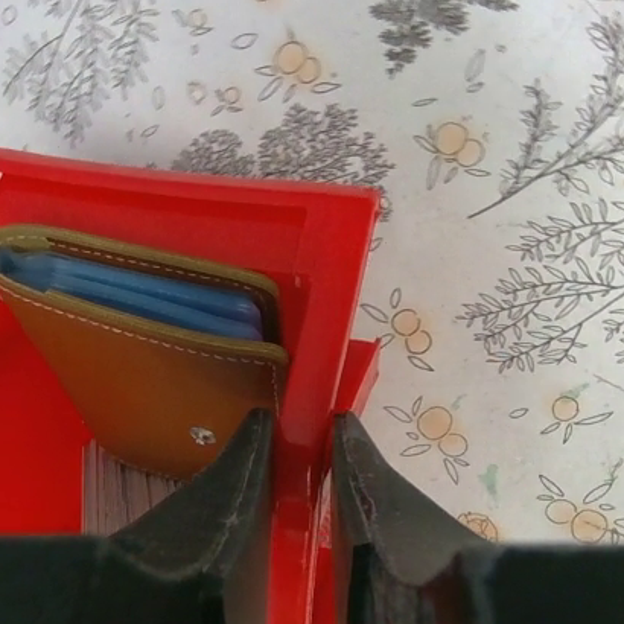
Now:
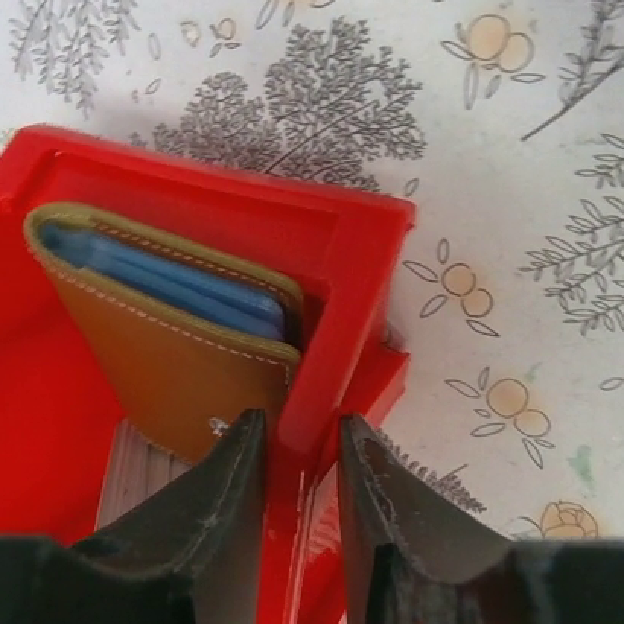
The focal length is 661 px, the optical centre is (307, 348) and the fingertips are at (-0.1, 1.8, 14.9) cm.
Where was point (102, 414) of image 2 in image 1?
[70, 439]
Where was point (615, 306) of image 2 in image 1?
[526, 351]
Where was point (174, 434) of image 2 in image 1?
[149, 451]
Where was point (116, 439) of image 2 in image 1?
[86, 462]
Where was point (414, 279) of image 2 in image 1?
[368, 319]
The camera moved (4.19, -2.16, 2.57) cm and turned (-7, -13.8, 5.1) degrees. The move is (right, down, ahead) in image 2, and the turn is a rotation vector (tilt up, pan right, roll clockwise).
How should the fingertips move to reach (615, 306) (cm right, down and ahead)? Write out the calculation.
In image 1: (526, 351)
Lens distortion: small
Without the rotation = (526, 351) rotated by (7, 13.8, -5.1) degrees = (721, 235)
Parallax in x = 721 − 615 = 106 px
Pixels from centre = 721 − 307 = 414 px
Depth = (focal length × move right − pixels from centre × move ahead) ÷ parallax = (661 × 4.19 − 414 × 2.57) ÷ 106 = (2769.59 − 1063.98) ÷ 106 = 1705.61 ÷ 106 = 16.1 cm
Right of the camera = (x − centre x) × depth ÷ focal length = (615 − 307) × 16.1 ÷ 661 = 7.5 cm
Down from the camera = (y − centre y) × depth ÷ focal length = (306 − 348) × 16.1 ÷ 661 = -1.0 cm
From the fingertips = (right, down, depth) − fingertips = (7.5, -1.0, 16.1) − (-0.1, 1.8, 14.9) = (7.6, -2.8, 1.2) cm
Between the fingers? no
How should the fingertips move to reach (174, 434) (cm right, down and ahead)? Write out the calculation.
In image 1: (149, 451)
Lens distortion: small
Without the rotation = (149, 451) rotated by (7, 13.8, -5.1) degrees = (318, 374)
Parallax in x = 318 − 174 = 144 px
Pixels from centre = 318 − 307 = 11 px
Depth = (focal length × move right − pixels from centre × move ahead) ÷ parallax = (661 × 4.19 − 11 × 2.57) ÷ 144 = (2769.59 − 28.27) ÷ 144 = 2741.32 ÷ 144 = 19.0 cm
Right of the camera = (x − centre x) × depth ÷ focal length = (174 − 307) × 19.0 ÷ 661 = -3.8 cm
Down from the camera = (y − centre y) × depth ÷ focal length = (434 − 348) × 19.0 ÷ 661 = 2.5 cm
From the fingertips = (right, down, depth) − fingertips = (-3.8, 2.5, 19.0) − (-0.1, 1.8, 14.9) = (-3.7, 0.7, 4.1) cm
Between the fingers? no
